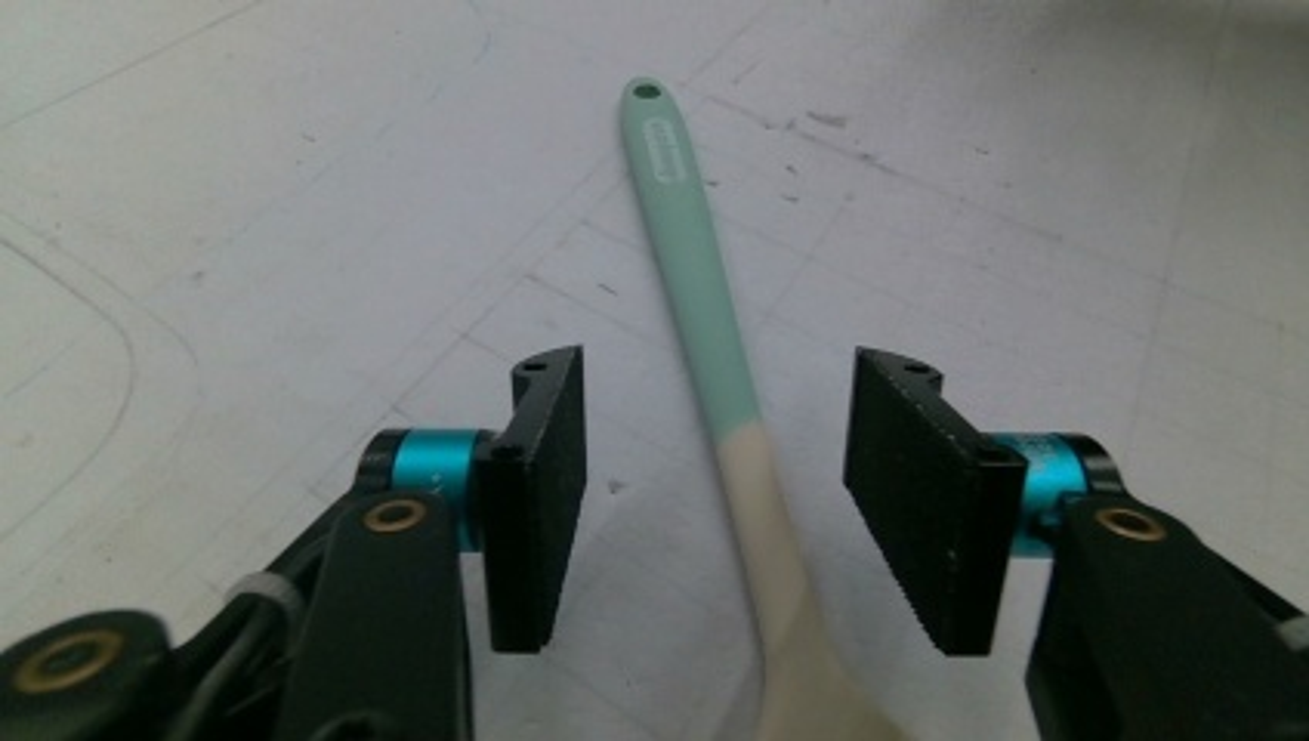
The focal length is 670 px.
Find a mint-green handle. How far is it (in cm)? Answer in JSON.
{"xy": [656, 140], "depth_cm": 16.1}
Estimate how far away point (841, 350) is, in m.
0.136
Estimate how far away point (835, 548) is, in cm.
11.2
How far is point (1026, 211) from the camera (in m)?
0.164
